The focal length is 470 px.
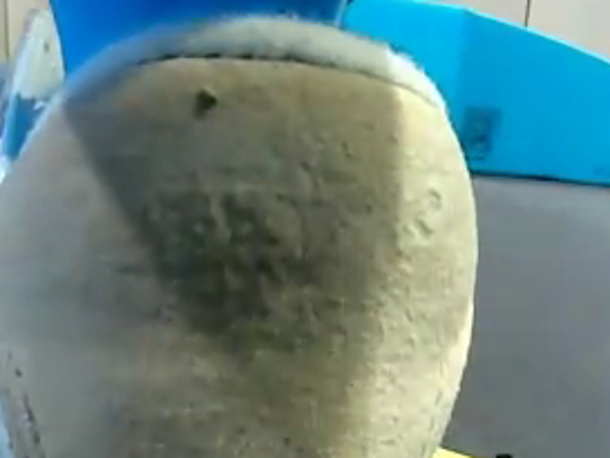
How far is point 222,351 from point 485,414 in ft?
0.495

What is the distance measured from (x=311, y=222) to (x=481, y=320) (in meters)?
0.192

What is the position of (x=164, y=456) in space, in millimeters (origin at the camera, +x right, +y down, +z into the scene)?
(-15, 25, 46)

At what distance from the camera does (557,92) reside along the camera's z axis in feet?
1.318

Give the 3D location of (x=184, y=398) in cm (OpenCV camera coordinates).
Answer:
(-1.3, 1.8, 4.7)

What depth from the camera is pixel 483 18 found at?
0.343 metres

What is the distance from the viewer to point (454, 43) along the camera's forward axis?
36.1cm

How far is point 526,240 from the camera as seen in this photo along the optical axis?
0.309 m

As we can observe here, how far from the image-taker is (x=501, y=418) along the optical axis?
161 millimetres

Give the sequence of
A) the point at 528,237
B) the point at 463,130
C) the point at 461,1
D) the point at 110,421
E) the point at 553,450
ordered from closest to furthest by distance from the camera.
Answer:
the point at 110,421, the point at 553,450, the point at 528,237, the point at 463,130, the point at 461,1

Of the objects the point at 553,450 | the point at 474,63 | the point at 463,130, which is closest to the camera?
the point at 553,450

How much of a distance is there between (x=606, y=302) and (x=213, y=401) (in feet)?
0.953

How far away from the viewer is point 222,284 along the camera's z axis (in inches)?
1.89

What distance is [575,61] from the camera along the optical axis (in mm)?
390

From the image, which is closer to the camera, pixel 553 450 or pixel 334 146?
pixel 334 146

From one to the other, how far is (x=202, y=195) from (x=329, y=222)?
14mm

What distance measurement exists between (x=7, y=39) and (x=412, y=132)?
200.3 cm

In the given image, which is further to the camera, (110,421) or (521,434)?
(521,434)

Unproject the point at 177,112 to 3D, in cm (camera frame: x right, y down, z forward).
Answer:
(-1.3, -1.3, 4.8)

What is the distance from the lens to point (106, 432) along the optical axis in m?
0.046

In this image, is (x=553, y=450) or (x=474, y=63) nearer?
(x=553, y=450)

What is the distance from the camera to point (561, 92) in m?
0.403

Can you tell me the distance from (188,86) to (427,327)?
0.041 m
